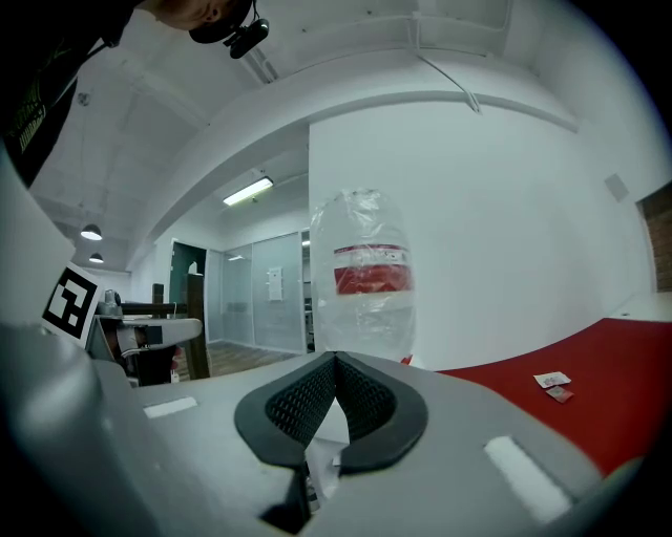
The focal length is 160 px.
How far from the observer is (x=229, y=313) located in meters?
3.24

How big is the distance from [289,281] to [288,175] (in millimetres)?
1859

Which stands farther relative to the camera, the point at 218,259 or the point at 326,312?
the point at 218,259

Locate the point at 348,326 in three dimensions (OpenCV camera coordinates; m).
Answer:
(0.023, 0.118, 0.335)

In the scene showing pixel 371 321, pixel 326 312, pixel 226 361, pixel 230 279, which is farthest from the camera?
pixel 230 279

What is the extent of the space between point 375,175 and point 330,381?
0.75 metres

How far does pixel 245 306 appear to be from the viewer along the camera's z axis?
312.2 centimetres

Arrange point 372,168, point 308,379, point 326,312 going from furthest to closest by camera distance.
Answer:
point 372,168 > point 326,312 > point 308,379

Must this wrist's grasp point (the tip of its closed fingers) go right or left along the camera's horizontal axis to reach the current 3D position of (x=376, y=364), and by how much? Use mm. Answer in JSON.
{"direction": "right", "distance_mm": 31}

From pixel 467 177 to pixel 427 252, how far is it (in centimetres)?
40.1

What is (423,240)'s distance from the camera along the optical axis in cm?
55.9

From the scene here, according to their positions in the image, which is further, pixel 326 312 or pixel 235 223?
pixel 235 223

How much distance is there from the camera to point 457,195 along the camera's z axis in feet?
1.72

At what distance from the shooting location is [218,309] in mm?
3282

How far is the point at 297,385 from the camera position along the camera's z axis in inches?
2.72

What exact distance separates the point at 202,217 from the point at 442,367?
4699 millimetres

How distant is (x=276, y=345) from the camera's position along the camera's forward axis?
287.1 centimetres

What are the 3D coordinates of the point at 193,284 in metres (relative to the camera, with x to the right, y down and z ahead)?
(-1.176, 0.098, 1.039)

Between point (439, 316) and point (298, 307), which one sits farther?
point (298, 307)

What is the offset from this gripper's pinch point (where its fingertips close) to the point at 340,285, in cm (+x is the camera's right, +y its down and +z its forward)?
(1.4, -2.5, 23.4)

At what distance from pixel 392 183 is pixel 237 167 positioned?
4.004 ft

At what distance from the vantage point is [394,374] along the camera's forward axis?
0.07 metres

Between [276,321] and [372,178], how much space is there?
9.734ft

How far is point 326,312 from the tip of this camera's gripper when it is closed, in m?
0.28

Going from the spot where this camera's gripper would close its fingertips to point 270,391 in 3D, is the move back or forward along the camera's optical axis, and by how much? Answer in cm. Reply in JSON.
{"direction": "back", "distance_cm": 4.8}

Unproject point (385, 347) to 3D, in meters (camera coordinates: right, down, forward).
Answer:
(0.105, 0.162, 0.318)

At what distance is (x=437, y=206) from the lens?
0.55 meters
